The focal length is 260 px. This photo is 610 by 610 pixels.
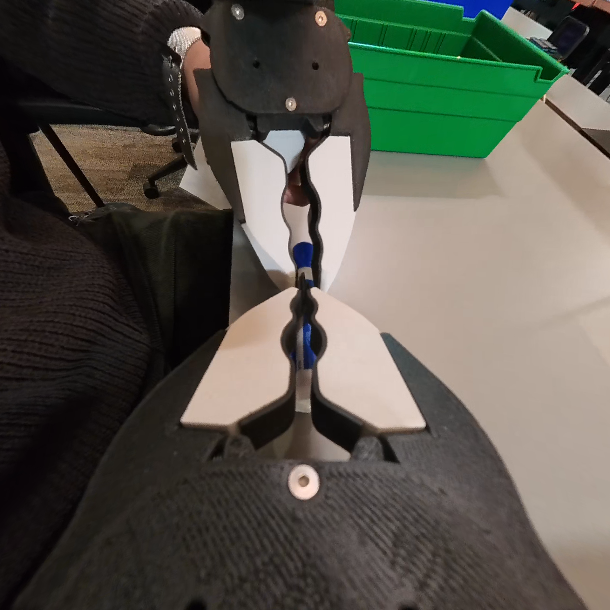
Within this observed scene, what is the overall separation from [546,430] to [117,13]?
1.371ft

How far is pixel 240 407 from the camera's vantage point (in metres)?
0.07

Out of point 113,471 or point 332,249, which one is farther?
point 332,249

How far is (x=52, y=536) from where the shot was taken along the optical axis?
155 millimetres

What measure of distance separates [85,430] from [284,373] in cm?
18.2

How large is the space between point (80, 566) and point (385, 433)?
6.1 cm

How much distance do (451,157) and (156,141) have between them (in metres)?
1.68

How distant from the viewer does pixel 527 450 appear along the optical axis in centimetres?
17.4

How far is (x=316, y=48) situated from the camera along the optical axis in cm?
12.9

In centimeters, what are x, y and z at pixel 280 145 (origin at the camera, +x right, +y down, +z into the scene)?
(-1.5, -9.5, 15.3)

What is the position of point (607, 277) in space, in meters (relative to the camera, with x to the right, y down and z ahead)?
(0.321, -0.029, 0.271)

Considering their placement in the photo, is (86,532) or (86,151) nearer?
(86,532)

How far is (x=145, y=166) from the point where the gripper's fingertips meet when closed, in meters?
1.62

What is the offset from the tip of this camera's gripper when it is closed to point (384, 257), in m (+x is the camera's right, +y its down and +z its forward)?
(0.078, -0.039, 0.103)

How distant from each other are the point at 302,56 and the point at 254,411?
16.5 centimetres

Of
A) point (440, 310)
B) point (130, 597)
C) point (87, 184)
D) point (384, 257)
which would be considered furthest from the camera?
point (87, 184)

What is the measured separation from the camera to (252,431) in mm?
67

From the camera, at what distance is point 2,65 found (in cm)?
20.5

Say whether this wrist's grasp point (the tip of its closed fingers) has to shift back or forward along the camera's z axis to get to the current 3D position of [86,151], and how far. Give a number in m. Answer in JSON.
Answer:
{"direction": "forward", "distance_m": 1.194}

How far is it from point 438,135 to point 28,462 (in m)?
0.49

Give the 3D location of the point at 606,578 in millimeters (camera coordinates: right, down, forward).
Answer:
(169, 154, 144)

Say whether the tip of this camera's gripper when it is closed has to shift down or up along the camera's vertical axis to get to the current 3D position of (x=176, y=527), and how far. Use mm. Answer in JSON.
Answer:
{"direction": "down", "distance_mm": 45}

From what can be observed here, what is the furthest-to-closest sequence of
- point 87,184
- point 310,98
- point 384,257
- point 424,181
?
point 87,184 > point 424,181 > point 384,257 > point 310,98

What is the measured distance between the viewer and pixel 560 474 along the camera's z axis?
6.65 inches

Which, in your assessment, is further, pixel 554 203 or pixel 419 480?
pixel 554 203

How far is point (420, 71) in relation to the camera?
0.859 feet

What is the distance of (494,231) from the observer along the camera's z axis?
0.29 m
